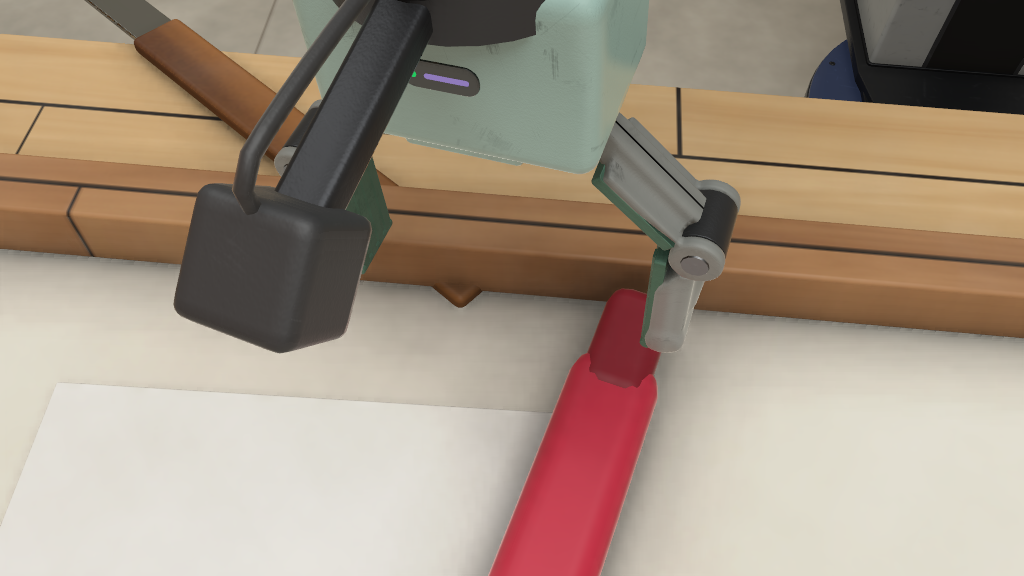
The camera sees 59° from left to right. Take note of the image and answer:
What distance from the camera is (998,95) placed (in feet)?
3.933

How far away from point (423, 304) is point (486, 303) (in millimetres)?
26

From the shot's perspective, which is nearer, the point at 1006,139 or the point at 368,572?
the point at 368,572

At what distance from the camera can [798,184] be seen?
0.426 m

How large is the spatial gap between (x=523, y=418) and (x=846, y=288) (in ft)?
0.448

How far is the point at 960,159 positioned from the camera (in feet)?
1.438

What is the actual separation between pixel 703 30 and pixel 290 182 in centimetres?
160.9

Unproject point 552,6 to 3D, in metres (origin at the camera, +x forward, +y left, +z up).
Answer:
(0.176, -0.008, 0.055)

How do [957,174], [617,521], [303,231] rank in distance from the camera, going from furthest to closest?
[957,174]
[617,521]
[303,231]

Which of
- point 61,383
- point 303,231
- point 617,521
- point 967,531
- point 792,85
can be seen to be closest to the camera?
point 303,231

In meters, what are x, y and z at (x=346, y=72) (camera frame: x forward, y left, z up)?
(0.169, 0.031, 0.041)

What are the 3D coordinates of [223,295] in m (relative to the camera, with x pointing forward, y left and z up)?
(0.148, 0.048, -0.001)

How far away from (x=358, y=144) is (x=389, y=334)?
20.7cm

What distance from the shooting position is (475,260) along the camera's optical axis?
0.359 metres

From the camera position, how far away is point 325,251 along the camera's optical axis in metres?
0.148

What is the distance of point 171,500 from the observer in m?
0.320

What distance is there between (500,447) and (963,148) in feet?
0.925

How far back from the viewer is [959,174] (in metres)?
0.433

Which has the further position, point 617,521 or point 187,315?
point 617,521

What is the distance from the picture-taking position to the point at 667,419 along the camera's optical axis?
1.133 feet

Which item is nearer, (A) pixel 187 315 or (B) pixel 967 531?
(A) pixel 187 315

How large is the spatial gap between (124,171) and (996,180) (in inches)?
15.65

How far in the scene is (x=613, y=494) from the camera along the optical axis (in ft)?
0.983
